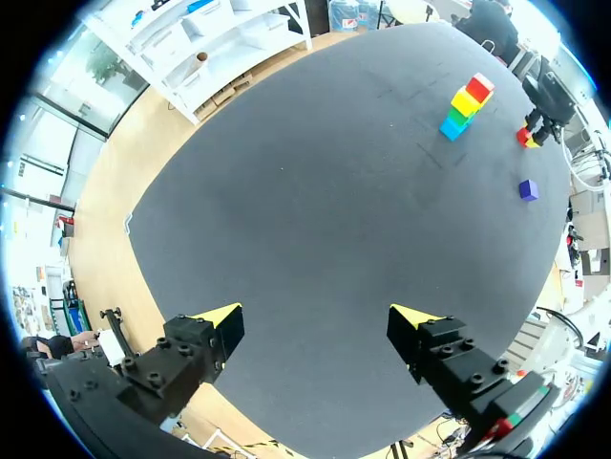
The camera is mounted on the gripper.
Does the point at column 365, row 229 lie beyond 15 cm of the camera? yep
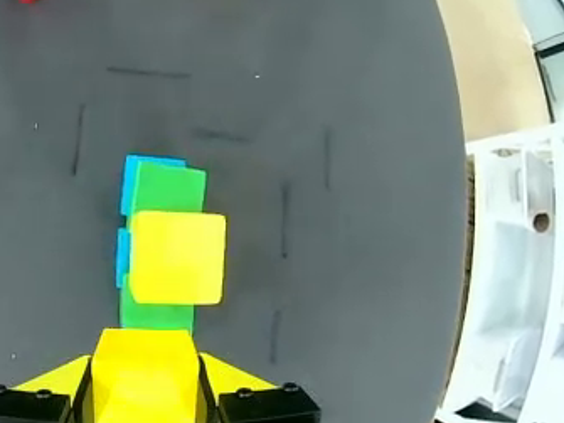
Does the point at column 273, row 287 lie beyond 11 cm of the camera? yep
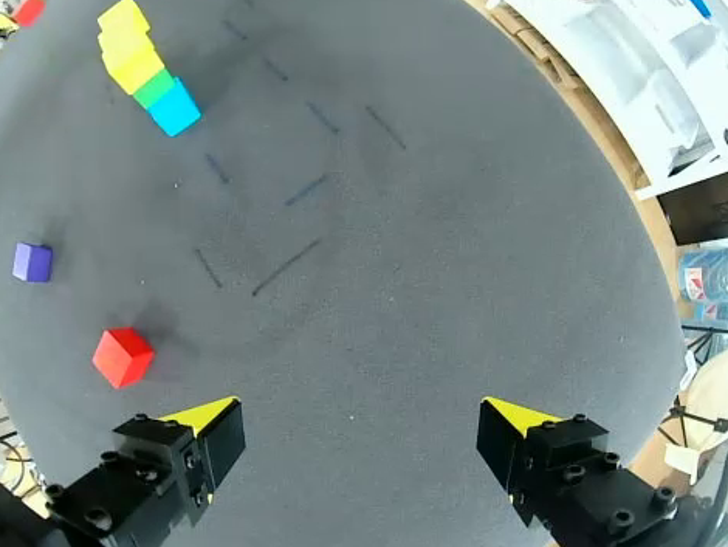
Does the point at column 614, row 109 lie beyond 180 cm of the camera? nope
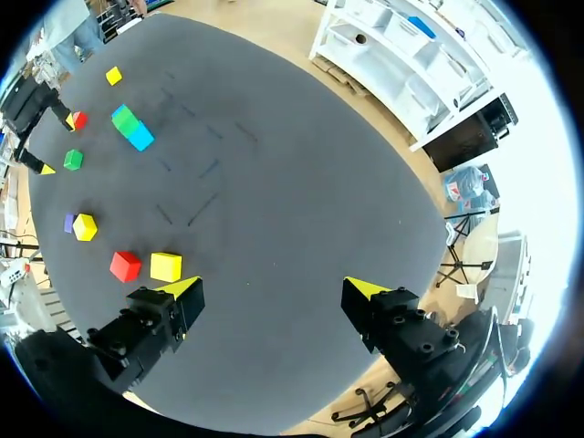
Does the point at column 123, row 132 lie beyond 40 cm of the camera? nope
